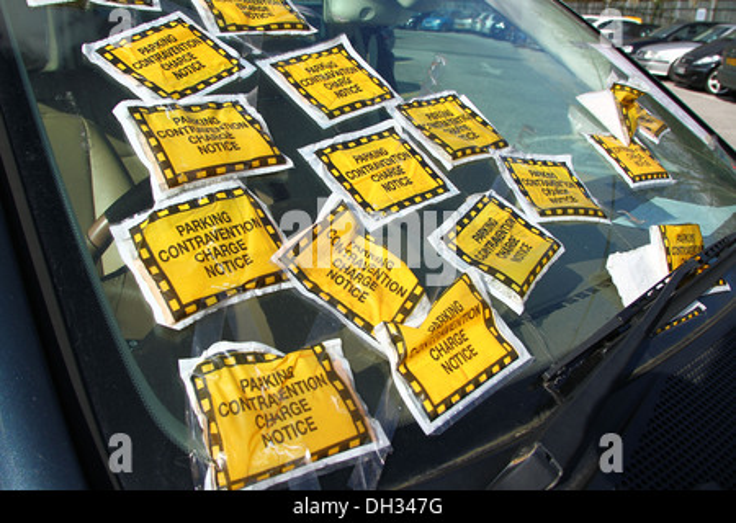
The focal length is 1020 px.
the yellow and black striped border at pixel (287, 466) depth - 85.7 cm
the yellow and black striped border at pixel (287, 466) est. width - 14.4 cm
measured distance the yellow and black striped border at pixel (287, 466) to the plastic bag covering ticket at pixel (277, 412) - 4.8 cm
